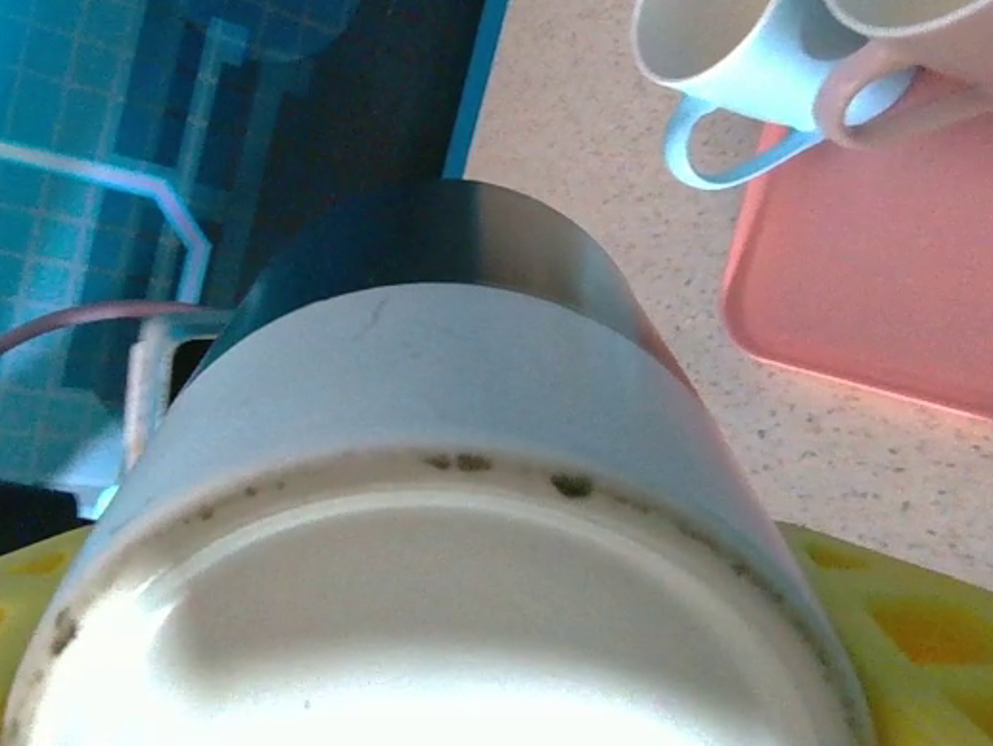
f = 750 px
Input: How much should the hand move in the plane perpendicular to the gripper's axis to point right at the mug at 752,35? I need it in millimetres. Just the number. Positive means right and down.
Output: [+118, -36]
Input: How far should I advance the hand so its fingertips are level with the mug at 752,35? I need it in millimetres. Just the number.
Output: 220
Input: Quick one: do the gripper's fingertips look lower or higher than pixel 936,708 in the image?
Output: higher
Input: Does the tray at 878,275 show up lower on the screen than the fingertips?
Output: no
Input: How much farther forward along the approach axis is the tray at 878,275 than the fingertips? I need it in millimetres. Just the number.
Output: 223
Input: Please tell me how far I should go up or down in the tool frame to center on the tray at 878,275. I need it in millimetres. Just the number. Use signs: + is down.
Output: +62
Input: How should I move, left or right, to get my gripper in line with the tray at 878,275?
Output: right
